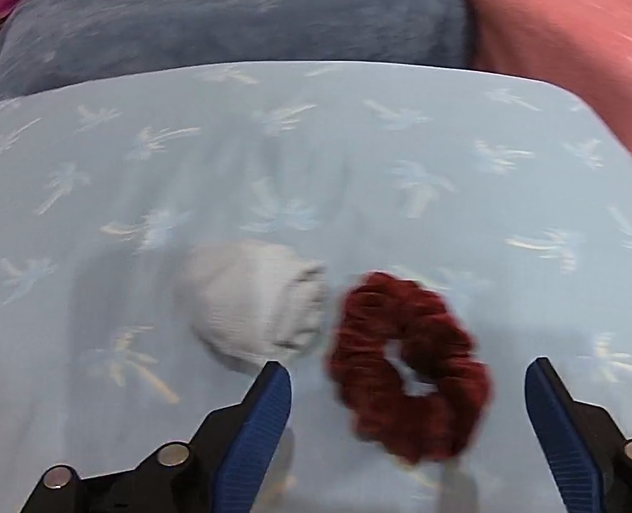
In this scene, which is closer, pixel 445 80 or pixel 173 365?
pixel 173 365

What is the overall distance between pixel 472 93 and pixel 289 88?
163 mm

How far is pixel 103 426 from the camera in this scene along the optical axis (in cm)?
17.7

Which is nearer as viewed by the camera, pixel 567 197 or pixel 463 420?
pixel 463 420

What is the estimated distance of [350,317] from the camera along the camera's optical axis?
190mm

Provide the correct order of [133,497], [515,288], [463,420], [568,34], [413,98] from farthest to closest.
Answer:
[568,34] → [413,98] → [515,288] → [463,420] → [133,497]

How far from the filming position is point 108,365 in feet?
0.643

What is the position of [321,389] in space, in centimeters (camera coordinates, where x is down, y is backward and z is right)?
(6.0, -19.4, 0.1)

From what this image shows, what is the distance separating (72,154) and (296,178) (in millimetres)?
184

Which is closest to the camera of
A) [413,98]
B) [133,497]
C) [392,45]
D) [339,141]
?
[133,497]

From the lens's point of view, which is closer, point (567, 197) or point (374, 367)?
point (374, 367)

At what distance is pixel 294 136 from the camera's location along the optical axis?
0.995ft

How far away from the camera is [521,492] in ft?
0.522

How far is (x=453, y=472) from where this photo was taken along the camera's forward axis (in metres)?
0.168

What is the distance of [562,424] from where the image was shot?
79mm

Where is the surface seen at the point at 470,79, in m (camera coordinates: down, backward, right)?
(-0.170, -0.375, 0.142)

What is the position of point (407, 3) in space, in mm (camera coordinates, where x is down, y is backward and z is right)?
(-377, -561, 119)

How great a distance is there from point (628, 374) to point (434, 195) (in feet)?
0.539

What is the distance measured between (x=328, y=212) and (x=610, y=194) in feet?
0.735

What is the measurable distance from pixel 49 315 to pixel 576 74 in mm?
587

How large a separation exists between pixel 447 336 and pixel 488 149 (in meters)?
0.185

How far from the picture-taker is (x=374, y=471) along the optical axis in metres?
0.170

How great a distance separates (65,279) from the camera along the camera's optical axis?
227 mm
